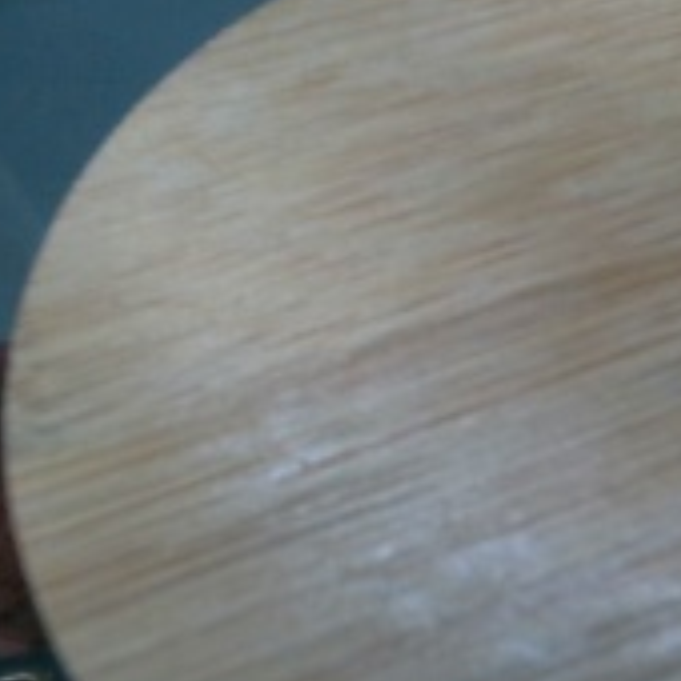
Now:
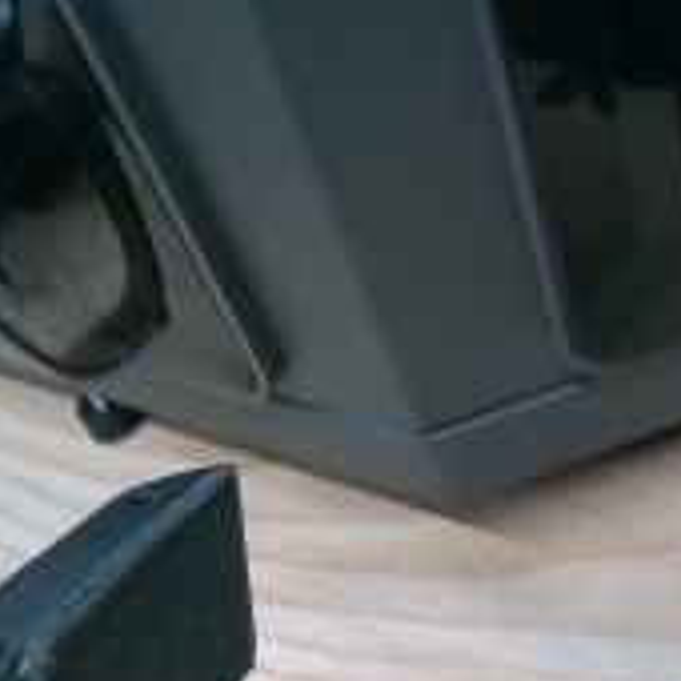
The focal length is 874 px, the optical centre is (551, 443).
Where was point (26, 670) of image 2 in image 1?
moved
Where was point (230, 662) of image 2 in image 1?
on the gripper
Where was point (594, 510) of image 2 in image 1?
out of view
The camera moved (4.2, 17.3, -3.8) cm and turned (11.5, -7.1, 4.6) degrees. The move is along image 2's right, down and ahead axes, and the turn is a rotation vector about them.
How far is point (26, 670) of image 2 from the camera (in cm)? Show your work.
Match in image 1: it moved, so can't triangulate
Estimated depth ≈ 5.9 cm
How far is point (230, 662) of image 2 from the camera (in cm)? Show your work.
Match in image 1: it moves with the camera, so can't triangulate
Estimated depth ≈ 8.7 cm
